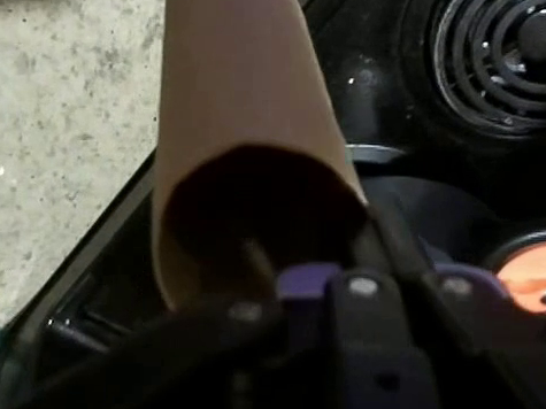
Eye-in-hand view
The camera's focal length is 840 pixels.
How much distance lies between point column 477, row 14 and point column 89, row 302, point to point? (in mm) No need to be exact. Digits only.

377

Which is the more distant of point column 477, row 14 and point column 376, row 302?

point column 477, row 14

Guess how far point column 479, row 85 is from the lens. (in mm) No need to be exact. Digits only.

594

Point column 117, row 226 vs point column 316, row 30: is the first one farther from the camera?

yes

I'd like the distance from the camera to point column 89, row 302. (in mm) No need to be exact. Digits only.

694

